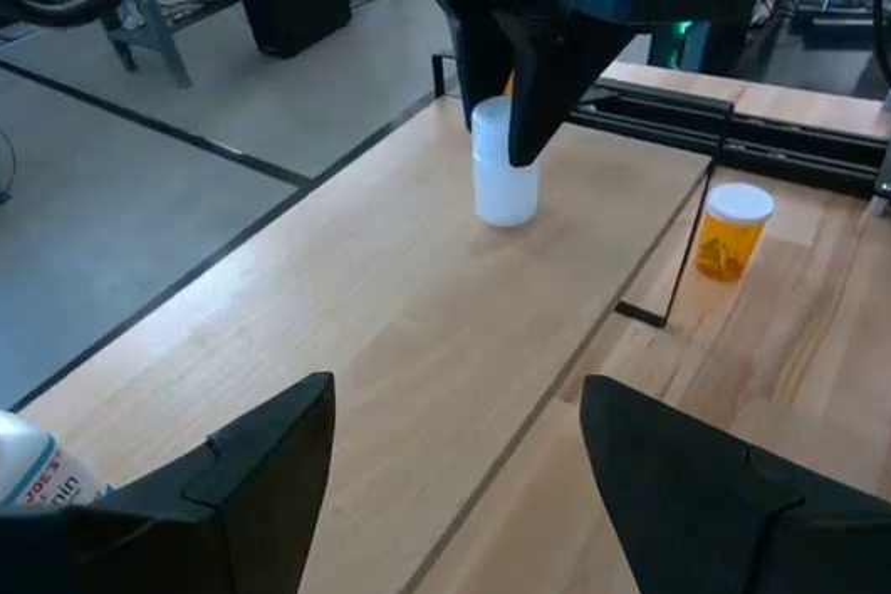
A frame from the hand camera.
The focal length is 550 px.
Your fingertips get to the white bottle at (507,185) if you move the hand 3cm to the right, 2cm up and 19cm forward.
